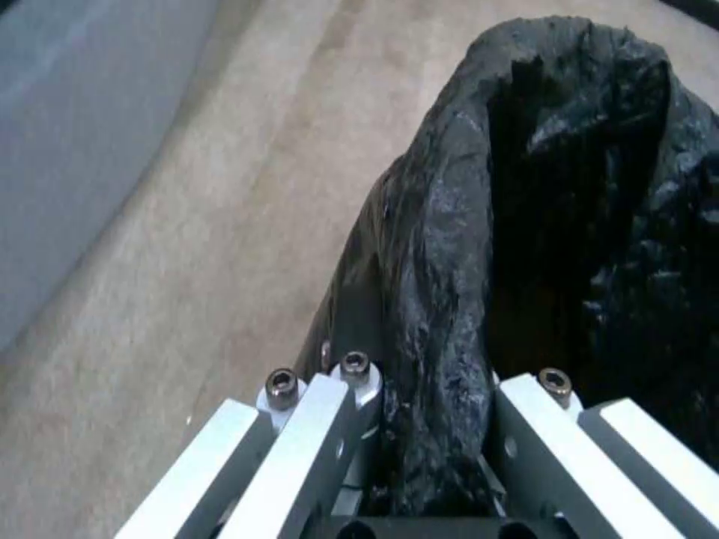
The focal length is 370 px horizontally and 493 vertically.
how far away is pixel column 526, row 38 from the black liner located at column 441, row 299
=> 0.094 meters
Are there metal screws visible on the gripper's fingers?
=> Yes, there are.
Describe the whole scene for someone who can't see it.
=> A gripper with pale-topped fingers reaches in from the bottom of the view, with a fold of a crinkled black plastic bag between its two sides. The bag stands open on the right, showing a dark interior. Behind it is a mottled beige floor, with a smooth grey surface at the upper left.
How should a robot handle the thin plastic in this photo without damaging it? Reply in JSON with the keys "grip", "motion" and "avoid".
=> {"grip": "gentle but firm pinch on a gathered fold", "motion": "slow and smooth", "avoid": "sharp tugs or snagging that could tear it"}
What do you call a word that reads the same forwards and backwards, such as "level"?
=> A palindrome
